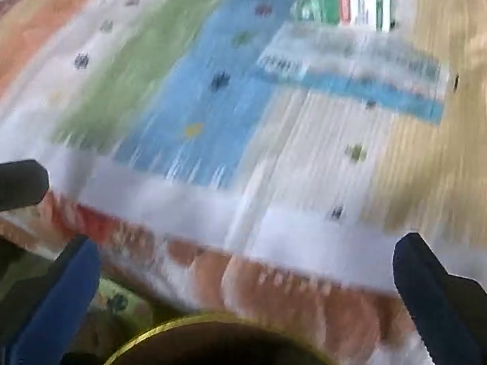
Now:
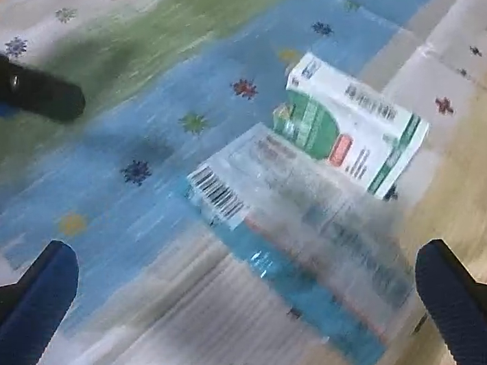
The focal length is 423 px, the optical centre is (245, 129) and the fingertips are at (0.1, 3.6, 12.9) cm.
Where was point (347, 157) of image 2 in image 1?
[352, 11]
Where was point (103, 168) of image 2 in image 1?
[195, 90]
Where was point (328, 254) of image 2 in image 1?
[371, 66]
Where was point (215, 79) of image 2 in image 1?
[240, 14]
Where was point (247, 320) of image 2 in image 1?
[342, 121]
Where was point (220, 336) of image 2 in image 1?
[329, 137]
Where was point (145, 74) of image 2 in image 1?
[190, 31]
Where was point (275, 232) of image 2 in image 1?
[331, 68]
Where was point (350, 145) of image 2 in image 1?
[349, 1]
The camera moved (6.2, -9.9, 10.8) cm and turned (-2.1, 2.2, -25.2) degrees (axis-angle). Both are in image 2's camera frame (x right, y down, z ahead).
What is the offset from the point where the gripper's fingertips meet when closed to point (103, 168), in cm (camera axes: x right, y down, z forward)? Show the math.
Match in image 1: (195, 90)
Lens distortion: small
Without the rotation = (195, 90) rotated by (2.1, -2.2, 25.2) degrees = (204, 53)
Disparity in y = 53 - 168 = -115 px
Pixels from centre = 53 - 129 = -76 px
Depth = (focal length × move down - pixels from centre × move ahead) / disparity = (423 × (-9.9) - (-76) × 10.8) / (-115) = (-4187.7 - (-820.8)) / (-115) = -3366.9 / (-115) = 29.3 cm
Right of the camera ≈ -10.3 cm
Down from the camera ≈ 2.8 cm
From the fingertips = (right, down, depth) - fingertips = (-10.3, 2.8, 29.3) - (0.1, 3.6, 12.9) = (-10.4, -0.8, 16.4) cm
Between the fingers? no
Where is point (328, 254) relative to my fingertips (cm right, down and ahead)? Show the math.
Match in image 1: (371, 66)
Lens distortion: small
Without the rotation = (371, 66) rotated by (2.1, -2.2, 25.2) degrees = (372, 107)
Disparity in y = 107 - 254 = -147 px
Pixels from centre = 107 - 129 = -22 px
Depth = (focal length × move down - pixels from centre × move ahead) / disparity = (423 × (-9.9) - (-22) × 10.8) / (-147) = (-4187.7 - (-237.6)) / (-147) = -3950.1 / (-147) = 26.9 cm
Right of the camera ≈ 5.5 cm
Down from the camera ≈ 8.4 cm
From the fingertips = (right, down, depth) - fingertips = (5.5, 8.4, 26.9) - (0.1, 3.6, 12.9) = (5.4, 4.8, 14.0) cm
Between the fingers? no
